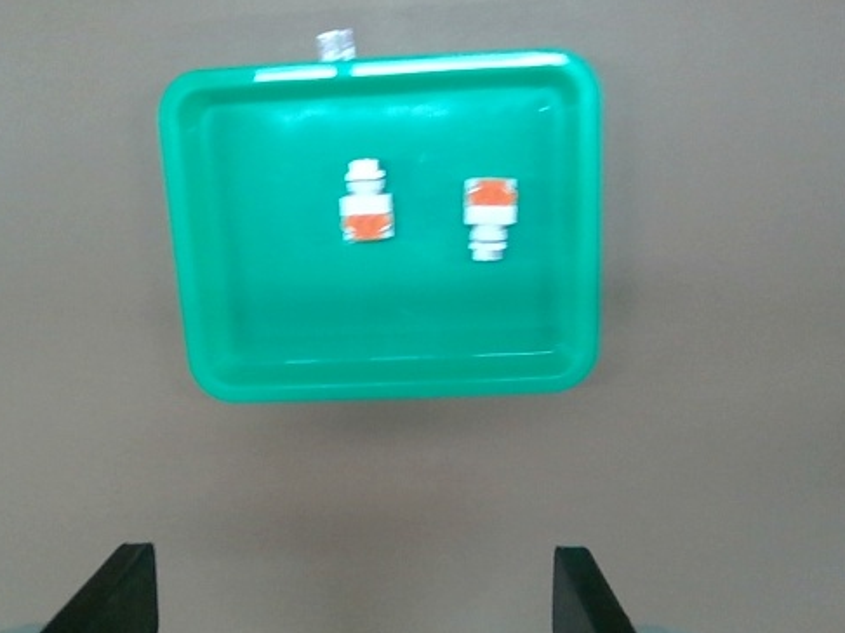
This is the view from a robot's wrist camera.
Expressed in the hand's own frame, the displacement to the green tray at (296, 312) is 7.7 cm to the left, 2.2 cm up and 40.6 cm forward.
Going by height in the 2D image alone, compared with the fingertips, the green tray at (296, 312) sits higher.
